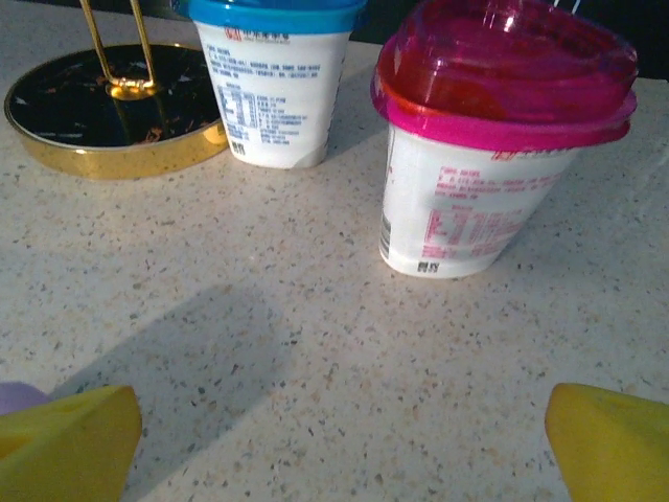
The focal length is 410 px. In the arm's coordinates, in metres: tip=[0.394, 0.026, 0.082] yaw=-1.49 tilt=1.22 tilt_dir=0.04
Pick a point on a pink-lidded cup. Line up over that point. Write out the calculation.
Pink-lidded cup: pixel (491, 146)
Going straight down, the gripper lands at: (323, 491)
Error right in the picture ≈ 0.049 m
Error up in the picture ≈ 0.079 m
Picture right, in the arm's axes = (cos(yaw), sin(yaw)) = (cos(-1.49), sin(-1.49)) = (0.081, -0.997)
Picture up, in the arm's axes = (-sin(yaw), cos(yaw)) = (0.997, 0.081)
Move = error right × picture right + error up × picture up = 0.049 × (0.081, -0.997) + 0.079 × (0.997, 0.081) = (0.083, -0.042) m
New position = tip + move = (0.394, 0.026) + (0.083, -0.042) = (0.477, -0.016) m
Distance to move = √(0.083² + (-0.042)²) = 0.093 m
Lined up to begin with (within 0.02 m)? 0.093 ≥ 0.02, so no
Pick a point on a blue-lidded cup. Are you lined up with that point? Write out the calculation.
Blue-lidded cup: pixel (277, 85)
Going straight down, the gripper lands at: (323, 491)
Error right in the picture ≈ -0.031 m
Error up in the picture ≈ 0.173 m
Picture right, in the arm's axes = (cos(yaw), sin(yaw)) = (cos(-1.49), sin(-1.49)) = (0.081, -0.997)
Picture up, in the arm's axes = (-sin(yaw), cos(yaw)) = (0.997, 0.081)
Move = error right × picture right + error up × picture up = -0.031 × (0.081, -0.997) + 0.173 × (0.997, 0.081) = (0.170, 0.045) m
New position = tip + move = (0.394, 0.026) + (0.170, 0.045) = (0.564, 0.071) m
Distance to move = √(0.170² + 0.045²) = 0.176 m
Lined up (within 0.02 m)? 0.176 ≥ 0.02, so no
